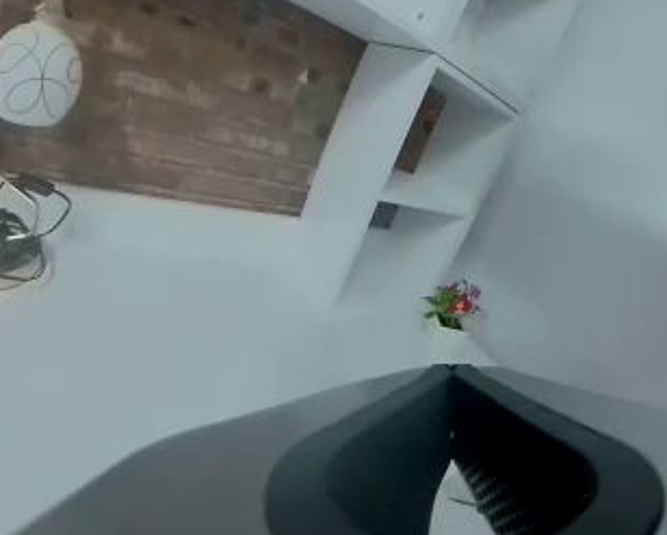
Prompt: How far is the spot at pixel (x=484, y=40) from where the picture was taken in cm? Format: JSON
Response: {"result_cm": 61.6}

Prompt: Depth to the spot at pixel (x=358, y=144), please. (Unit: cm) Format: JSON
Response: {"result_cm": 59.4}

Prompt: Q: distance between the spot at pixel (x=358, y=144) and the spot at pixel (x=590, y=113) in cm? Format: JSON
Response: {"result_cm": 58.6}

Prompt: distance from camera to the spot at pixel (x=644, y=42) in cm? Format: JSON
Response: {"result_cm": 40.7}

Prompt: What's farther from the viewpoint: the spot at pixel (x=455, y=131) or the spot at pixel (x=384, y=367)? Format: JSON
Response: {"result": "spot at pixel (x=455, y=131)"}

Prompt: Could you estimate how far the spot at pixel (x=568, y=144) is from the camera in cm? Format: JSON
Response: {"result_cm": 62.0}

